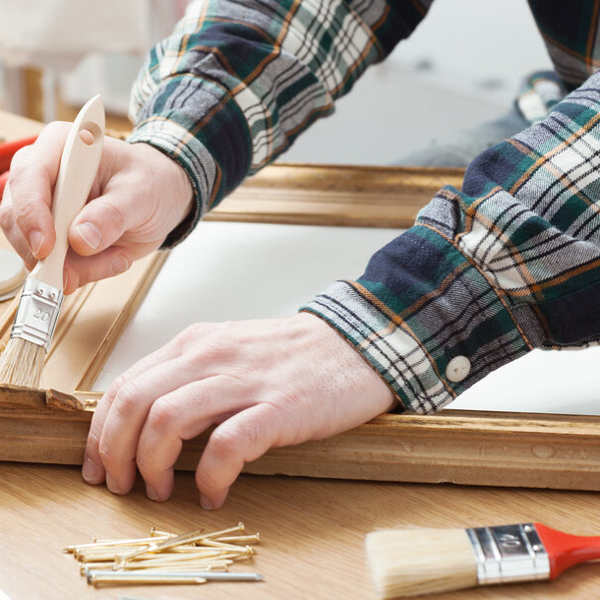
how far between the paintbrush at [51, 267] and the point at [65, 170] 6.1 centimeters.
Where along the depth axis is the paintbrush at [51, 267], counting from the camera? 95.5 centimeters.
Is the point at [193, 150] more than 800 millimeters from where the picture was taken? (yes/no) Yes.
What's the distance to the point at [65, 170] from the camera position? 96.5 centimeters.
